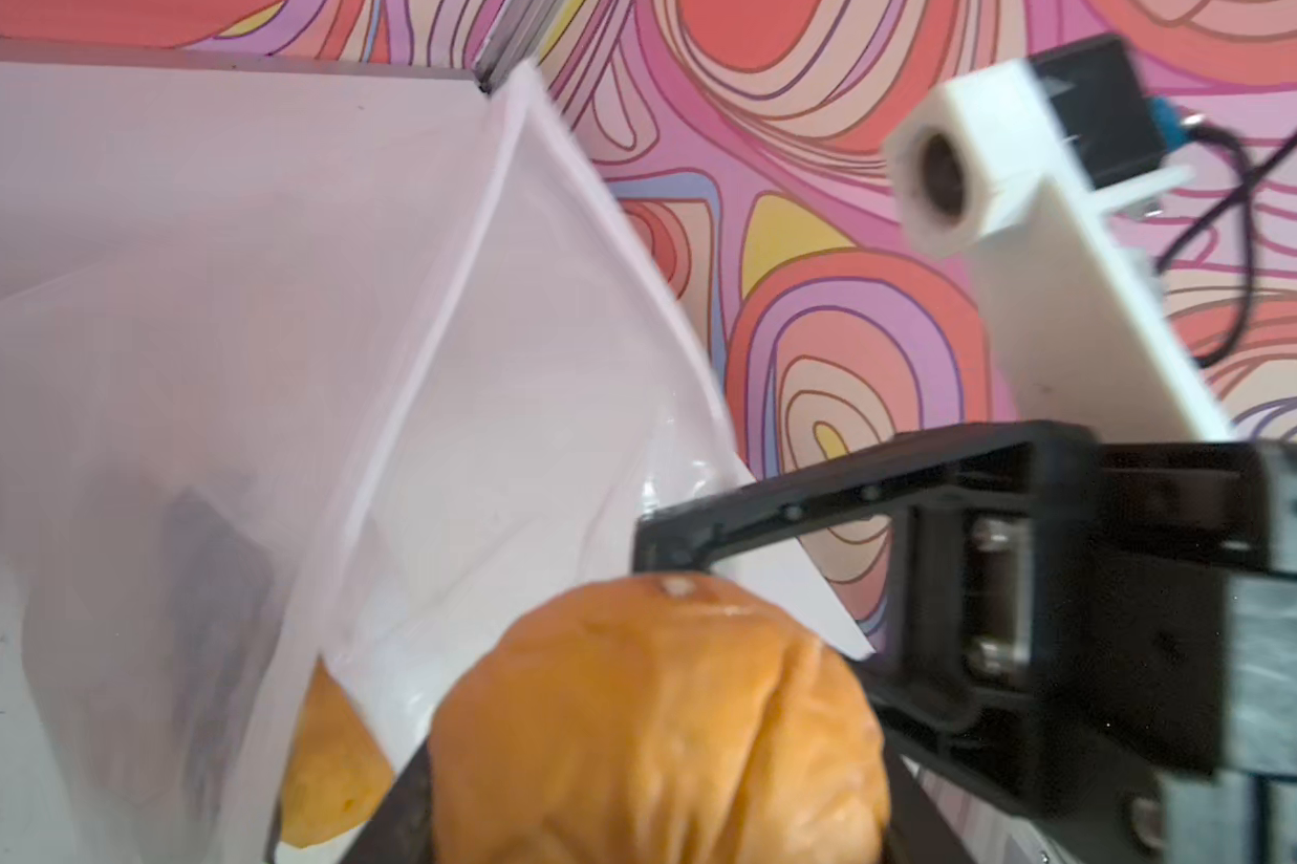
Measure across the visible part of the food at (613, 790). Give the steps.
Physical span ≈ 4.8 cm
Edges: (434, 790), (887, 790)
Span in pixels = 887 - 434 = 453 px
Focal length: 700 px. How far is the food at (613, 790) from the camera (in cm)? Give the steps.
Depth = focal length * physical span / span in pixels = 700 * 4.8 / 453 = 7.4 cm
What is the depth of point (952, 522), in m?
0.14
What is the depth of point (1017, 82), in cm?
14.6
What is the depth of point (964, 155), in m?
0.15
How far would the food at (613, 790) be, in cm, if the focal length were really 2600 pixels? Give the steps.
Depth = focal length * physical span / span in pixels = 2600 * 4.8 / 453 = 27.5 cm
